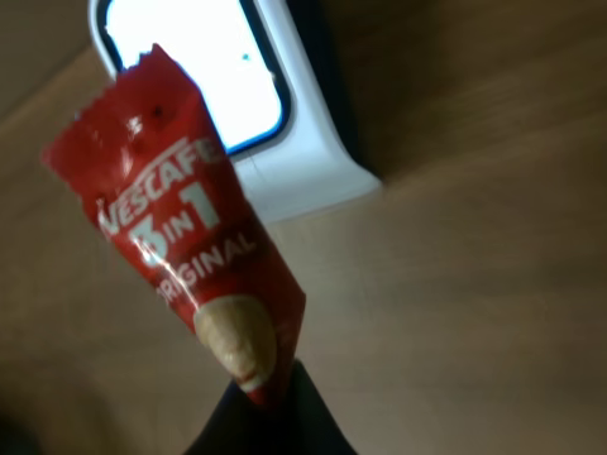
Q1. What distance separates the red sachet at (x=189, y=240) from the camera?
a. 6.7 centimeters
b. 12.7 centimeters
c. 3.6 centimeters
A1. a

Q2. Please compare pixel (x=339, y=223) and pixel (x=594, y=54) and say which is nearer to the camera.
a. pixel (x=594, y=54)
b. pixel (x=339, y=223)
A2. a

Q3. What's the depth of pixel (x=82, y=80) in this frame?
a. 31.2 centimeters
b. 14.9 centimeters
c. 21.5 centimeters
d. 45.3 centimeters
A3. a

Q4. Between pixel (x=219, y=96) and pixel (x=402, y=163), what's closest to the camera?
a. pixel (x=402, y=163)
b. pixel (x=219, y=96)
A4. b

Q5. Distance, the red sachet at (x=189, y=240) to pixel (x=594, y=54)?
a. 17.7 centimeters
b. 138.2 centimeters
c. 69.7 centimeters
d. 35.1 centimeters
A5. a

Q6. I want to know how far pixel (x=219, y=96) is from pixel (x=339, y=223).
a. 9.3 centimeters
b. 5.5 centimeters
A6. a

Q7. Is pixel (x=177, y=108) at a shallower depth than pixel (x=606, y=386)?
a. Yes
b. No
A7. a

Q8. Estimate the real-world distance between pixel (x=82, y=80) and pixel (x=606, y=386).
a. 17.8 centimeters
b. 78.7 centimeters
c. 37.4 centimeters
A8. c

